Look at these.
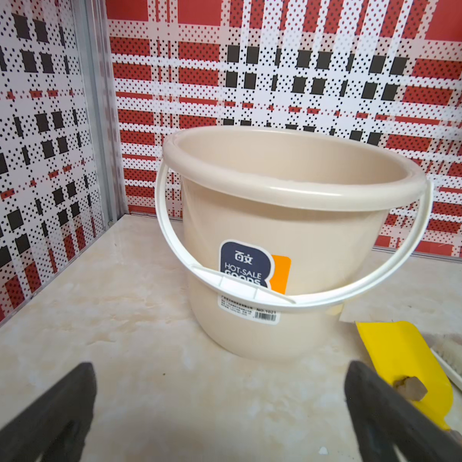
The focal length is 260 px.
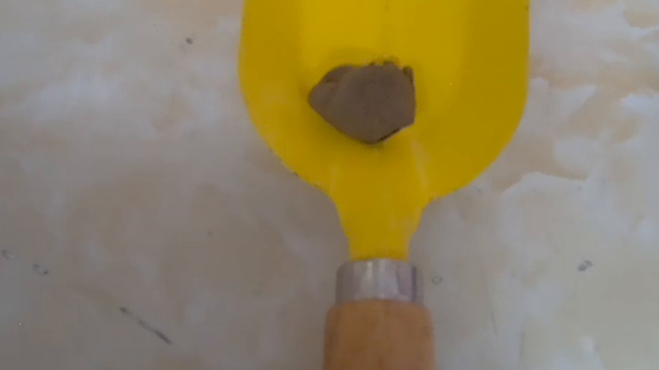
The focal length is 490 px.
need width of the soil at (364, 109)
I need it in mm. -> 18 millimetres
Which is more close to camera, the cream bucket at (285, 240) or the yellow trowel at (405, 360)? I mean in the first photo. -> The cream bucket
